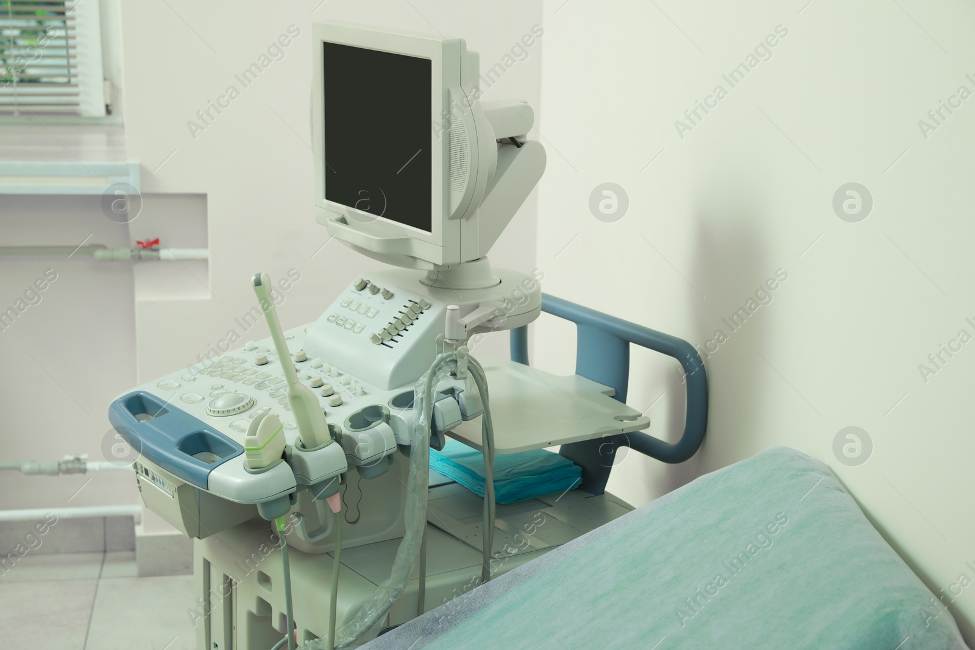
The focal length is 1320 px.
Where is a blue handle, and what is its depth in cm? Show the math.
Position in the image: (616, 375)
Endpoints: (546, 293), (680, 461)
Size in the image = √((680 - 546)² + (461 - 293)²) = 215 px
True size ≈ 39.0 cm
Depth = focal length × true size / size in the image = 1320 × 39.0 / 215 = 239.4 cm
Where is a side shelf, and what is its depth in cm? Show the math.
Position in the image: (546, 410)
Endpoints: (451, 432), (649, 420)
Size in the image = √((649 - 451)² + (432 - 420)²) = 198 px
True size ≈ 34.6 cm
Depth = focal length × true size / size in the image = 1320 × 34.6 / 198 = 230.7 cm
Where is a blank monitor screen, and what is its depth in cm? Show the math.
Position in the image: (378, 133)
Endpoints: (363, 49), (394, 220)
Size in the image = √((394 - 363)² + (220 - 49)²) = 174 px
True size ≈ 28.8 cm
Depth = focal length × true size / size in the image = 1320 × 28.8 / 174 = 218.5 cm
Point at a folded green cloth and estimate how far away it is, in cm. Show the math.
Position in the image: (508, 471)
Endpoints: (430, 463), (580, 480)
Size in the image = √((580 - 430)² + (480 - 463)²) = 151 px
True size ≈ 27.2 cm
Depth = focal length × true size / size in the image = 1320 × 27.2 / 151 = 237.8 cm
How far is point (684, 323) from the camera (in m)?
2.389
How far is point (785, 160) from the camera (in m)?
2.054
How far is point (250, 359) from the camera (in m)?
2.276
